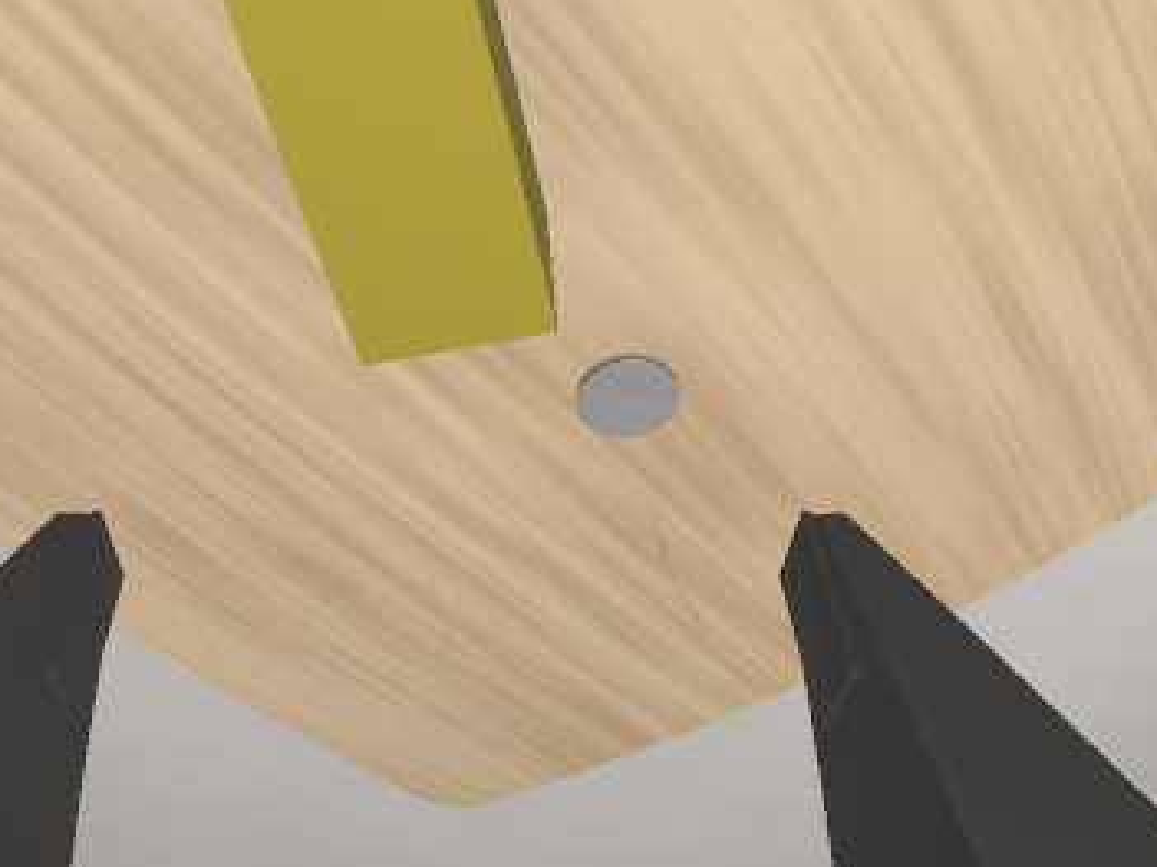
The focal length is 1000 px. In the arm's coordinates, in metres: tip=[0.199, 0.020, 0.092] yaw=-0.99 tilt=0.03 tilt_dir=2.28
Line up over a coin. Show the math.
Coin: pixel (627, 397)
Where the gripper would land: (461, 324)
Offset right in the image ≈ 0.029 m
Offset up in the image ≈ -0.013 m
Image right, in the arm's axes = (cos(yaw), sin(yaw)) = (cos(-0.99), sin(-0.99)) = (0.549, -0.836)
Image up, in the arm's axes = (-sin(yaw), cos(yaw)) = (0.836, 0.549)
Move = offset right × image right + offset up × image up = 0.029 × (0.549, -0.836) + (-0.013) × (0.836, 0.549) = (0.005, -0.031) m
Goal = tip + move = (0.199, 0.020) + (0.005, -0.031) = (0.204, -0.011) m
Distance to move = √(0.005² + (-0.031)²) = 0.031 m
Lined up already (within 0.02 m)? 0.031 ≥ 0.02, so no
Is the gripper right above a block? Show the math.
Block: pixel (390, 87)
Where the gripper would land: (461, 324)
Offset right in the image ≈ -0.008 m
Offset up in the image ≈ 0.057 m
Image right, in the arm's axes = (cos(yaw), sin(yaw)) = (cos(-0.99), sin(-0.99)) = (0.549, -0.836)
Image up, in the arm's axes = (-sin(yaw), cos(yaw)) = (0.836, 0.549)
Move = offset right × image right + offset up × image up = -0.008 × (0.549, -0.836) + 0.057 × (0.836, 0.549) = (0.043, 0.038) m
Goal = tip + move = (0.199, 0.020) + (0.043, 0.038) = (0.242, 0.058) m
Distance to move = √(0.043² + 0.038²) = 0.057 m
Lined up (within 0.02 m)? 0.057 ≥ 0.02, so no
